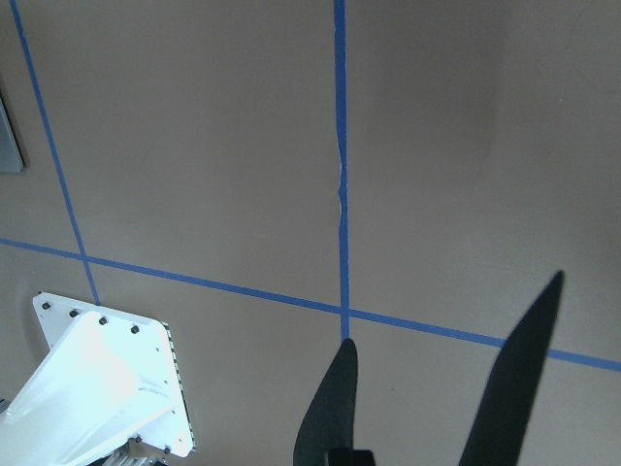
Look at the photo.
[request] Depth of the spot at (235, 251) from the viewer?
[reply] 523 mm.
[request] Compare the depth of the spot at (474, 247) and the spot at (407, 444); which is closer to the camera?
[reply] The spot at (474, 247).
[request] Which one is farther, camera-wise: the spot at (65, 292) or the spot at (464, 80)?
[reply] The spot at (65, 292).
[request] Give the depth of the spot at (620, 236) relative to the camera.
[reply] 357 mm.
